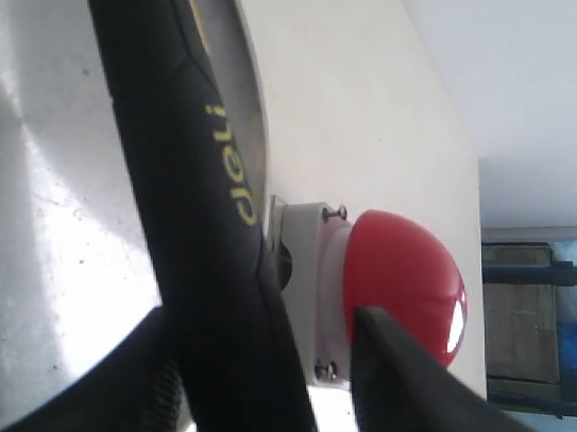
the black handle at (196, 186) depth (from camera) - 88 mm
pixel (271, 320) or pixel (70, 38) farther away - Pixel (70, 38)
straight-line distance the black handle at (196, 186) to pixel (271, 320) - 27 mm
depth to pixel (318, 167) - 299 mm
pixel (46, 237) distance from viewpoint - 134 mm
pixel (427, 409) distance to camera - 78 mm
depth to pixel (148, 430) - 91 mm
